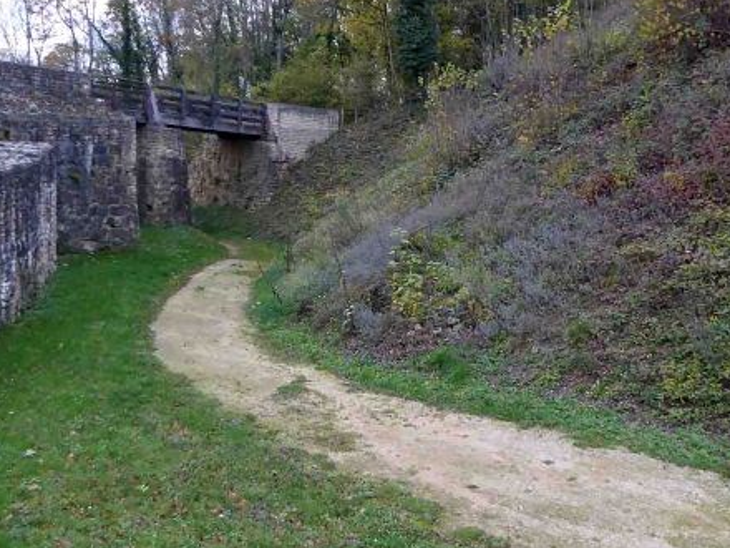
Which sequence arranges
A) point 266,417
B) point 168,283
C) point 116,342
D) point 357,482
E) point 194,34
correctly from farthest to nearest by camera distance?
point 194,34 > point 168,283 > point 116,342 > point 266,417 > point 357,482

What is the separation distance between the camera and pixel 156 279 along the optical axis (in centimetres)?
1669

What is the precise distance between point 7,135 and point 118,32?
2016 cm

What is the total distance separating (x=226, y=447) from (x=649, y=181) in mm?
7521

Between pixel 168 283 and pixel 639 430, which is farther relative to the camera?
pixel 168 283

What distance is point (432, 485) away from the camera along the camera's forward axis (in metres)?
6.43

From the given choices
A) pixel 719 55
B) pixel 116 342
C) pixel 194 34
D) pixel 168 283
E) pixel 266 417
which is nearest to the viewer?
pixel 266 417

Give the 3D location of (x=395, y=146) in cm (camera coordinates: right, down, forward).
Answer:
(103, -429, 2562)

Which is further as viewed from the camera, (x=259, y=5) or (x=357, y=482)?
(x=259, y=5)

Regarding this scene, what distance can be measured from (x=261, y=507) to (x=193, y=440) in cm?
178

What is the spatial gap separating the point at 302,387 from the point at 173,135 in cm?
1677

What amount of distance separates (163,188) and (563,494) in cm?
1962

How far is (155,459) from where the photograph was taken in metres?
6.82

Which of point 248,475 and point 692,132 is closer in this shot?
point 248,475

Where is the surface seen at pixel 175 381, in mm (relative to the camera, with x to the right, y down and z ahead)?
(-2353, 1317, 9534)

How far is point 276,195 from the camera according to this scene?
89.4 feet

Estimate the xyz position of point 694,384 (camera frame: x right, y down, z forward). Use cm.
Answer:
(331, 110, 778)

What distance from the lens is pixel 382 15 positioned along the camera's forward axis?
2966 cm

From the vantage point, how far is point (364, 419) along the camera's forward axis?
815 centimetres

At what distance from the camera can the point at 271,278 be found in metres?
16.6

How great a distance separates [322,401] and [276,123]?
20.4 metres

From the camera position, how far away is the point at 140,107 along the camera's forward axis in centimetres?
2359

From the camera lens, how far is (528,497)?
20.2 ft
